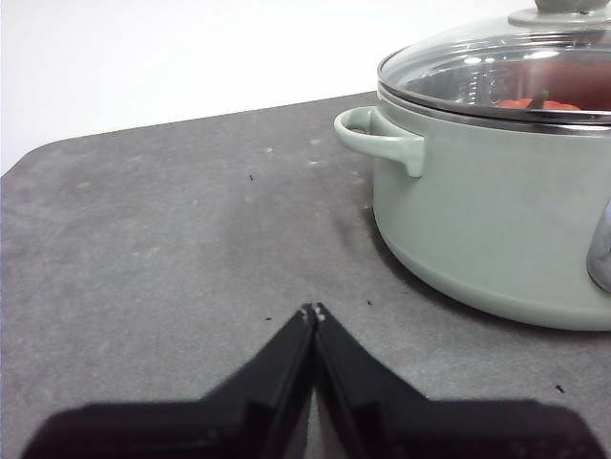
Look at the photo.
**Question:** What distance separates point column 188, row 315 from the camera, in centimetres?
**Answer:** It's 31.6 centimetres away.

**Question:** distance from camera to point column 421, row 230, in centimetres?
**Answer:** It's about 27.1 centimetres away.

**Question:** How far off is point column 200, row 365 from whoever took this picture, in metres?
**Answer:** About 0.275 metres.

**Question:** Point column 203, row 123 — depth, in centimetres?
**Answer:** The camera is 70.6 centimetres from point column 203, row 123.

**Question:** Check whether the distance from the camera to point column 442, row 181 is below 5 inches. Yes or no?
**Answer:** no

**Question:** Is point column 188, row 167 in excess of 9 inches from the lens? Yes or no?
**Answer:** yes

